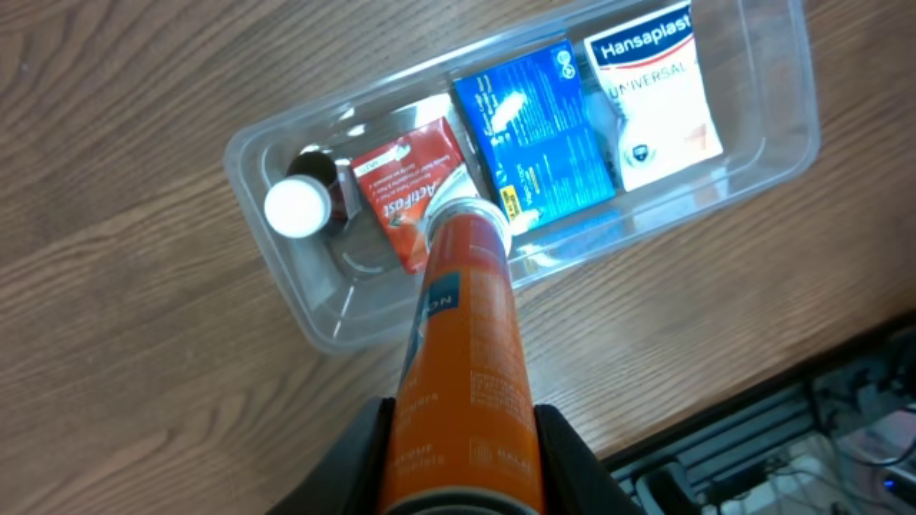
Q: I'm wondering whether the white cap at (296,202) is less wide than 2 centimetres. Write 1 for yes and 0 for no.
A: 0
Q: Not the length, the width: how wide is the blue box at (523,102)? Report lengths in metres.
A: I'd estimate 0.074 metres.
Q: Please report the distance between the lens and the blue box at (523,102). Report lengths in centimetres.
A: 30.7 centimetres, roughly.
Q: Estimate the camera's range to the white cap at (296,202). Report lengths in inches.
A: About 8.9 inches from the camera.
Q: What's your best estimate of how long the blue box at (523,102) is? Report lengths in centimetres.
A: I make the blue box at (523,102) about 11.0 centimetres.
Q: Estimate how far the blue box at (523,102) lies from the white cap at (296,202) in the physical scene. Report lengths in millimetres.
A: Roughly 165 millimetres in a straight line.
